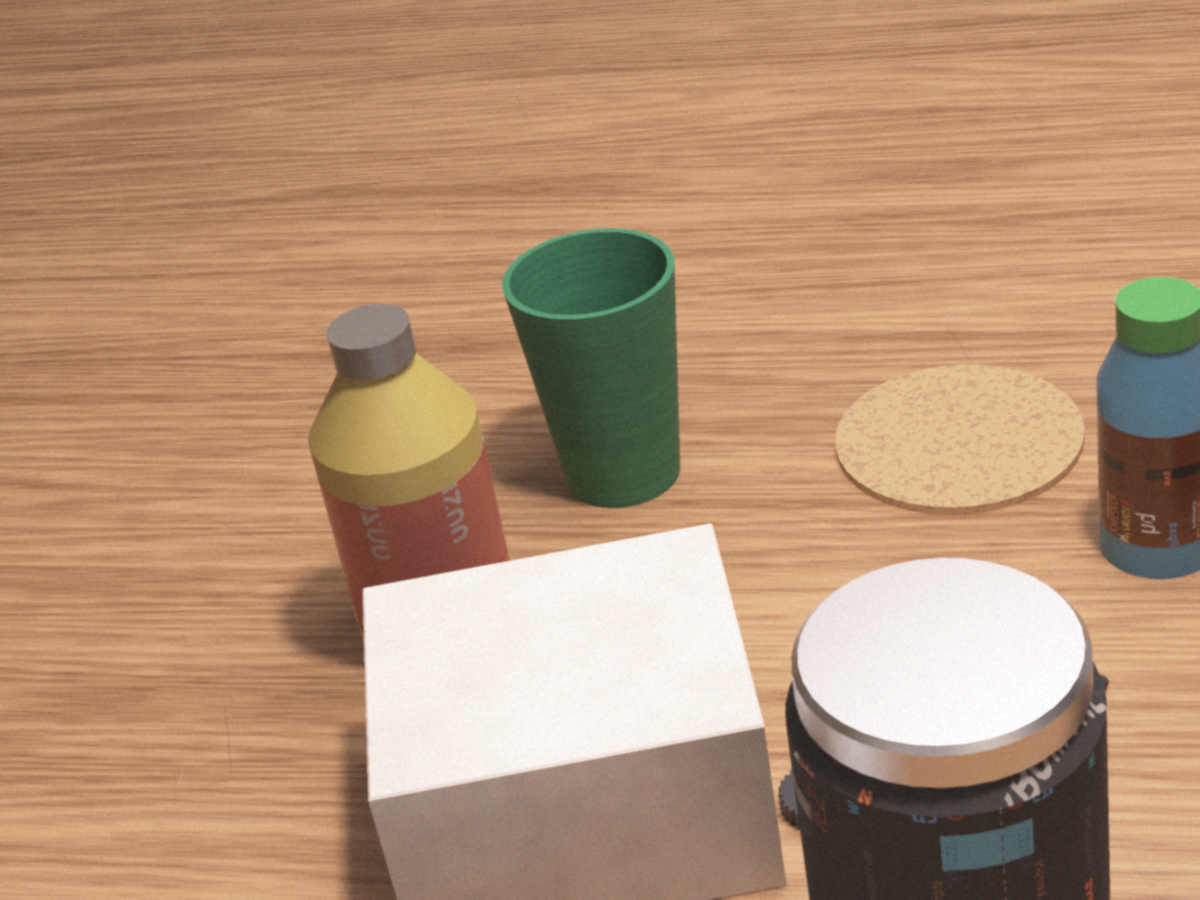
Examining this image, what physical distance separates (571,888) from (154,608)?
10.46 inches

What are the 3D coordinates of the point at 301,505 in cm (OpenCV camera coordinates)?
(-12.9, 2.4, 92.1)

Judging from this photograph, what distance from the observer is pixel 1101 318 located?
3.107 feet

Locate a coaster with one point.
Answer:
(960, 439)

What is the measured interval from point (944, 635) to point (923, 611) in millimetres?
12

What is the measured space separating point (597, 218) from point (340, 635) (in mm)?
329

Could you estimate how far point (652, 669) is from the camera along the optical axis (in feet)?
2.260

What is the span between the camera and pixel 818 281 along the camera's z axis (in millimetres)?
1009

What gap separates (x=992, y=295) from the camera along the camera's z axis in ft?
3.201

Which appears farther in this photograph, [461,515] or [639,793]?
[461,515]

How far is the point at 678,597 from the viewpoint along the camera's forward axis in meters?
0.717

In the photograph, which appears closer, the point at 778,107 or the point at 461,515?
the point at 461,515

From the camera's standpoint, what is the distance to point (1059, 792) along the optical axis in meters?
0.557

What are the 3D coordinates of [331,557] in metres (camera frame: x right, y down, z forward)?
(-0.111, 0.045, 0.887)

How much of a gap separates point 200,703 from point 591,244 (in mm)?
242

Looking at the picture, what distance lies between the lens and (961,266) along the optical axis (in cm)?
100.0

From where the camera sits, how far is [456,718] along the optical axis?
26.92 inches
